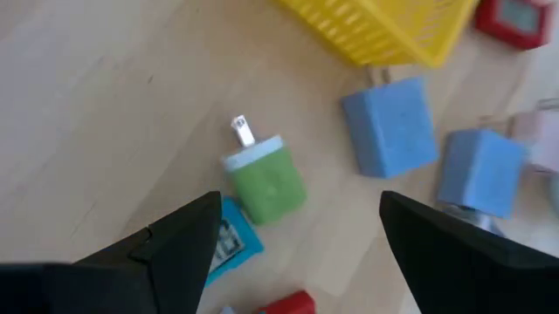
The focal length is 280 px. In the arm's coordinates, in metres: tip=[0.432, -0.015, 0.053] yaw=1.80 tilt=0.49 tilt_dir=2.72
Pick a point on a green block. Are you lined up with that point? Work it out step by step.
Green block: at (265, 175)
Where the gripper would land: (271, 191)
Gap right in the image ≈ -0.004 m
Gap up in the image ≈ 0.009 m
Image right, in the arm's axes = (cos(yaw), sin(yaw)) = (cos(1.80), sin(1.80)) = (-0.227, 0.974)
Image up, in the arm's axes = (-sin(yaw), cos(yaw)) = (-0.974, -0.227)
Move = gap right × image right + gap up × image up = -0.004 × (-0.227, 0.974) + 0.009 × (-0.974, -0.227) = (-0.008, -0.006) m
New position = tip + move = (0.432, -0.015) + (-0.008, -0.006) = (0.424, -0.021) m
Length of the move = √((-0.008)² + (-0.006)²) = 0.010 m
Lined up (within 0.02 m)? 0.010 < 0.02, so yes
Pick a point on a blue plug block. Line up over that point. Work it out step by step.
Blue plug block: at (387, 109)
Where the gripper would land: (271, 191)
Gap right in the image ≈ 0.070 m
Gap up in the image ≈ 0.048 m
Image right, in the arm's axes = (cos(yaw), sin(yaw)) = (cos(1.80), sin(1.80)) = (-0.227, 0.974)
Image up, in the arm's axes = (-sin(yaw), cos(yaw)) = (-0.974, -0.227)
Move = gap right × image right + gap up × image up = 0.070 × (-0.227, 0.974) + 0.048 × (-0.974, -0.227) = (-0.063, 0.057) m
New position = tip + move = (0.432, -0.015) + (-0.063, 0.057) = (0.369, 0.042) m
Length of the move = √((-0.063)² + 0.057²) = 0.085 m
Lined up to begin with (within 0.02 m)? 0.085 ≥ 0.02, so no
